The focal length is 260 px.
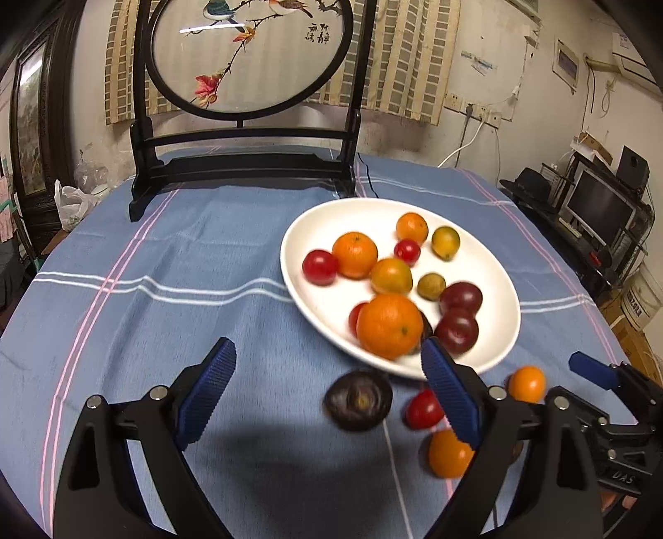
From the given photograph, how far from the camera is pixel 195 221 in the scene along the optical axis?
304mm

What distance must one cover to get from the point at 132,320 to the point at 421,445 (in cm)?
25.9

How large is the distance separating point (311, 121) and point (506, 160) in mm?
1022

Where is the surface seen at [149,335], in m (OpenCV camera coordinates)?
(-0.152, 0.054, 0.174)

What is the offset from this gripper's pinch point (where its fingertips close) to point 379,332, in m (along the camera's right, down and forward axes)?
(0.031, 0.001, 0.016)

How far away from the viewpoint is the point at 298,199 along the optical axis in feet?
1.238

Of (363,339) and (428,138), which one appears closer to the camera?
(363,339)

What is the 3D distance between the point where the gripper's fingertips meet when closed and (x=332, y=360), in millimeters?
66

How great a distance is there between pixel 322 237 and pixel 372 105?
0.848m

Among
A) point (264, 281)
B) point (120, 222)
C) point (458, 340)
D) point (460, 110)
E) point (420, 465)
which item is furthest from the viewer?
point (460, 110)

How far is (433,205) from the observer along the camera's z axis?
43.2 centimetres

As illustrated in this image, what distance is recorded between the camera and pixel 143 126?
27.2 cm

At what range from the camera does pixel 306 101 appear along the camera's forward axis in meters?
0.851

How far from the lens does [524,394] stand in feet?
0.481

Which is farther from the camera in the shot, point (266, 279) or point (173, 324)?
point (266, 279)

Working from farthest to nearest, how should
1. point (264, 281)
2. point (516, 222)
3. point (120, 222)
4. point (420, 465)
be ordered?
point (516, 222), point (120, 222), point (264, 281), point (420, 465)

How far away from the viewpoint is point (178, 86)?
0.244 meters

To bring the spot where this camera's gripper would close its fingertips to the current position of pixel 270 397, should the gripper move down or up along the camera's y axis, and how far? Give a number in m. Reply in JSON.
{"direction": "down", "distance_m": 0.052}

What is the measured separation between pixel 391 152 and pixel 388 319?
1077 mm

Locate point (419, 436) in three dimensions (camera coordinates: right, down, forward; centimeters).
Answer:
(6.5, 11.7, 14.7)

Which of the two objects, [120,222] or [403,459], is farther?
[120,222]

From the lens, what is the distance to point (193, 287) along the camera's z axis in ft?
0.731

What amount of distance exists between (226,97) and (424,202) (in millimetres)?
380

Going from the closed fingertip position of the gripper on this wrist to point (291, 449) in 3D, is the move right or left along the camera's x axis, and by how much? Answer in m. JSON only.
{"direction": "left", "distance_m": 0.023}

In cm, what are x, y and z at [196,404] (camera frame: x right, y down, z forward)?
(-4.5, 4.5, 7.0)

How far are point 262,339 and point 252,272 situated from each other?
79mm

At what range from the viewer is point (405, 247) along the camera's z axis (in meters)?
0.264
